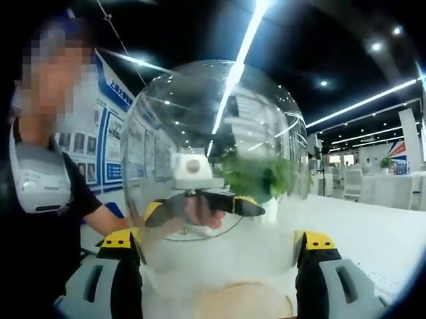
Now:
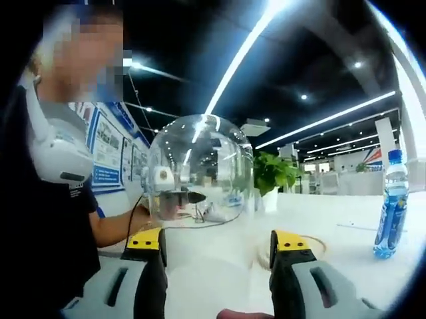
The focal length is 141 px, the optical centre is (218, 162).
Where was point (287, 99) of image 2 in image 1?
[306, 85]
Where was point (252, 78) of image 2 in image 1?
[267, 65]
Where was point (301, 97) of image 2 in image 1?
[321, 83]
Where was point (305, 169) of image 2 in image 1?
[330, 160]
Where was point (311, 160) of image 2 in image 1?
[335, 151]
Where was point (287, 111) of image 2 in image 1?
[308, 99]
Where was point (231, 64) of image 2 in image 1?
[240, 51]
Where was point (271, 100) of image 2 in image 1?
[290, 87]
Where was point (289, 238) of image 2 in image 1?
on the gripper
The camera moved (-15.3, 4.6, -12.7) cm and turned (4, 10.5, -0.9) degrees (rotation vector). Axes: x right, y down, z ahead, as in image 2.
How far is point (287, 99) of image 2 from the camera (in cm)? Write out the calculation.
Same point in image 1: (306, 85)
Lens distortion: too large to triangulate
Estimated depth ≈ 279.5 cm
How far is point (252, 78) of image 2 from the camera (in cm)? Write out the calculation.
Same point in image 1: (267, 65)
Lens distortion: too large to triangulate
Estimated depth ≈ 236.5 cm
